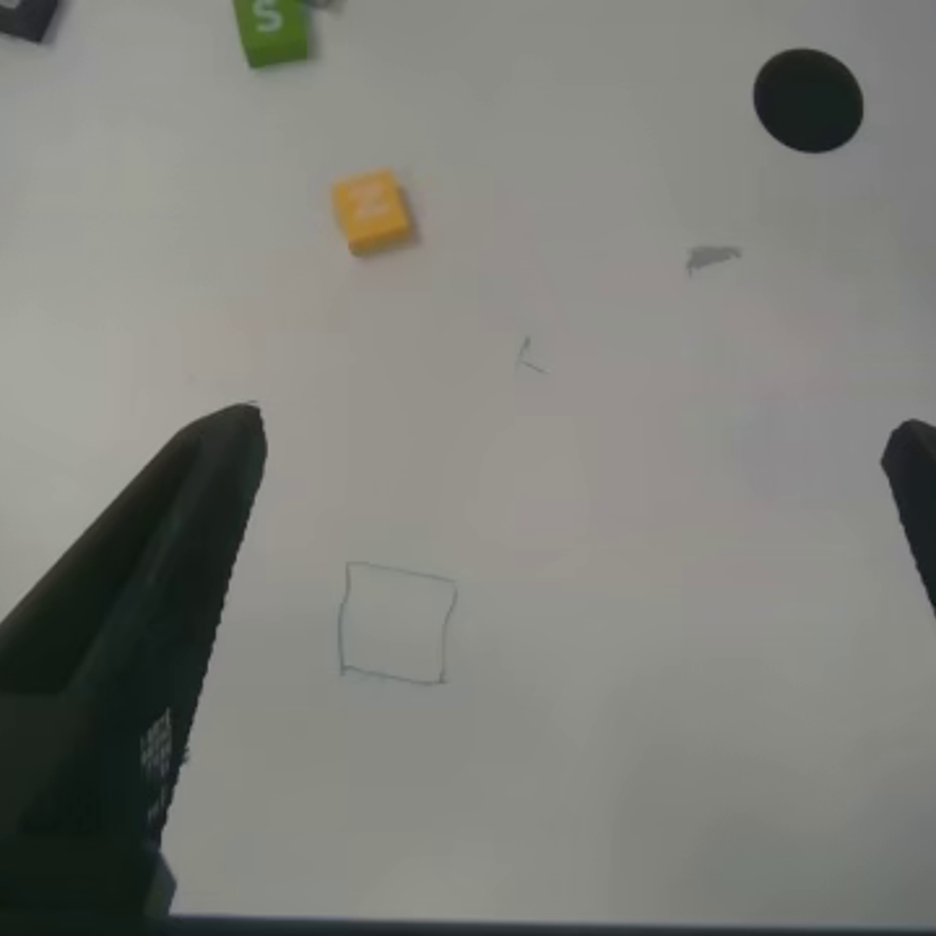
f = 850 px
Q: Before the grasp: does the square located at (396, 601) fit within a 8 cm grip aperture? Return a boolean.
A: True
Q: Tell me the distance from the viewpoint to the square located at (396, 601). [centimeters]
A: Looks like 38.0 cm.
